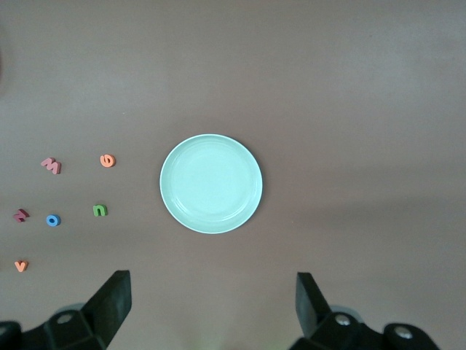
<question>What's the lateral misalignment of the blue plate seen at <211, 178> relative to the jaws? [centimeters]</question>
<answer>Left by 3.2cm</answer>
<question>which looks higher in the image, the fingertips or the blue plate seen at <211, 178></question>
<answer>The blue plate seen at <211, 178></answer>
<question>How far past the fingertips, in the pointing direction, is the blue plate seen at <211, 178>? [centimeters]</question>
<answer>40.0cm</answer>
